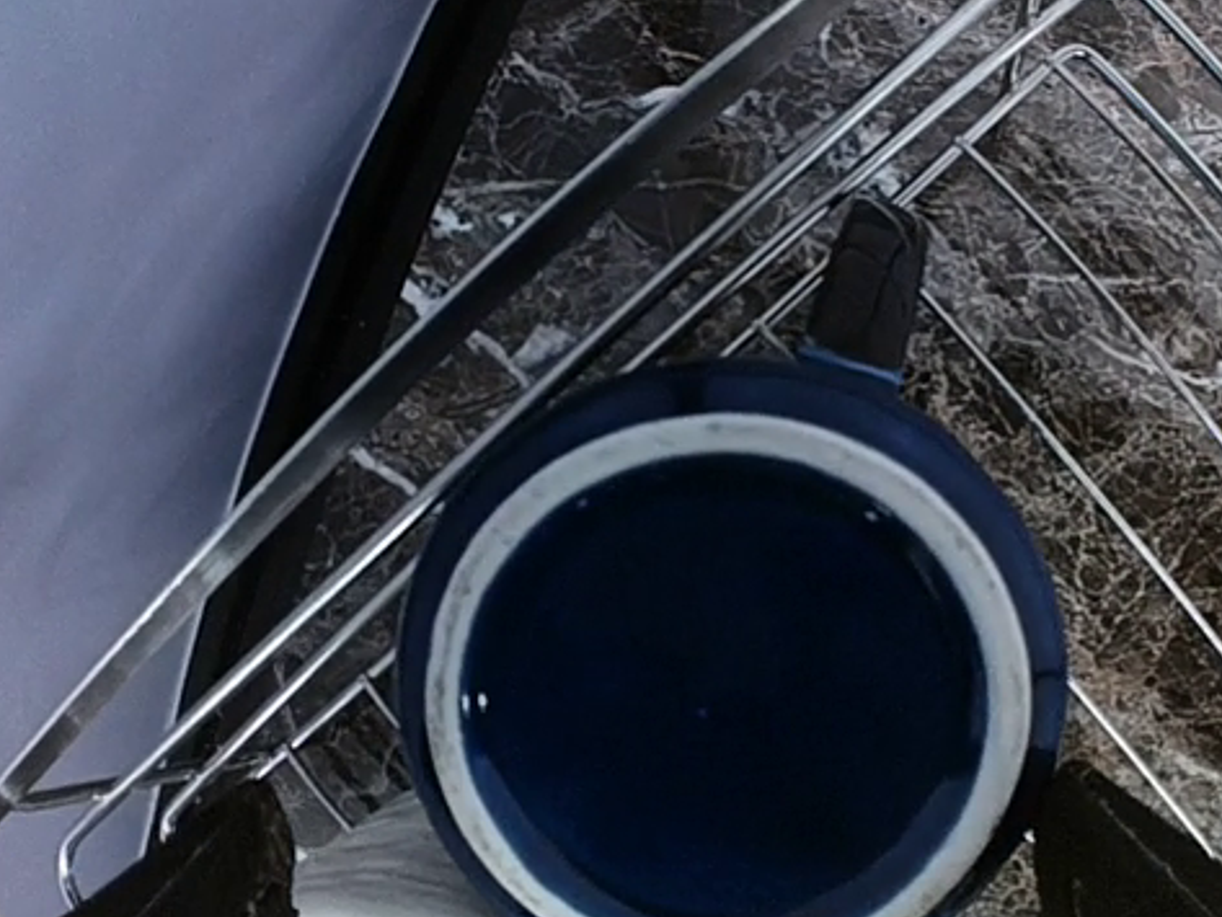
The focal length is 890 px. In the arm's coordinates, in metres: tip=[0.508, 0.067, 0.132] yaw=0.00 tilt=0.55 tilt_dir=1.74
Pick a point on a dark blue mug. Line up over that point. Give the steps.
Dark blue mug: at (732, 690)
Going straight down, the gripper lands at: (668, 826)
Error right in the picture ≈ 0.007 m
Error up in the picture ≈ 0.017 m
Picture right, in the arm's axes = (cos(yaw), sin(yaw)) = (cos(0.00), sin(0.00)) = (1.000, 0.000)
Picture up, in the arm's axes = (-sin(yaw), cos(yaw)) = (0.000, 1.000)
Move = error right × picture right + error up × picture up = 0.007 × (1.000, 0.000) + 0.017 × (0.000, 1.000) = (0.007, 0.017) m
Goal = tip + move = (0.508, 0.067) + (0.007, 0.017) = (0.515, 0.084) m
Distance to move = √(0.007² + 0.017²) = 0.018 m
Lined up already (within 0.02 m)? 0.018 < 0.02, so yes
